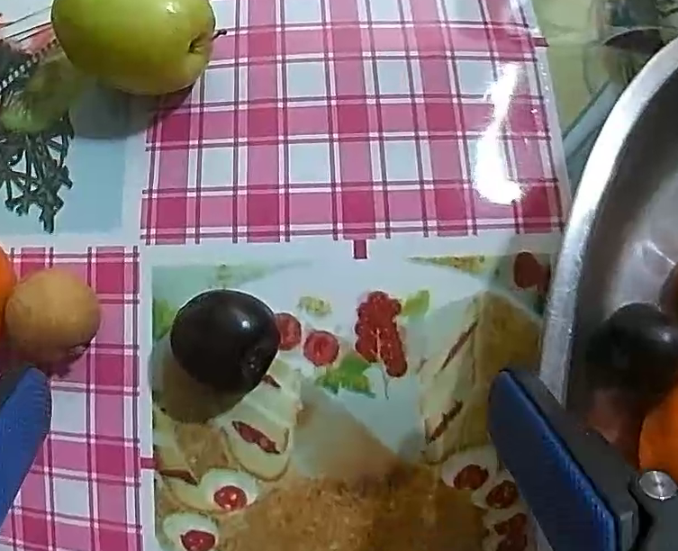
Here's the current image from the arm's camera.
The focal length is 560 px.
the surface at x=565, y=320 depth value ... 11.6 cm
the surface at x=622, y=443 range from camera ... 14.3 cm
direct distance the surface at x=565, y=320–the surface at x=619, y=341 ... 3.1 cm
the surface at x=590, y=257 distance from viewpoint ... 12.1 cm
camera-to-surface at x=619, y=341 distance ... 13.3 cm
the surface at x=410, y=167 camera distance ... 15.1 cm
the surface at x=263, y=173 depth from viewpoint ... 15.0 cm
